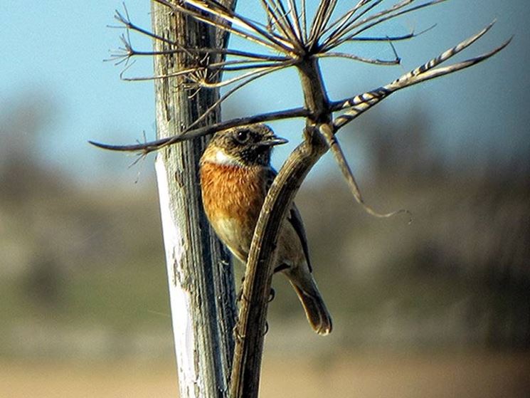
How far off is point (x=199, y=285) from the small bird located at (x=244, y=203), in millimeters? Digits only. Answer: 113
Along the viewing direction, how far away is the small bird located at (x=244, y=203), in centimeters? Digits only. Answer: 82.2
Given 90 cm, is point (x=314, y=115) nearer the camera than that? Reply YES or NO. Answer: YES
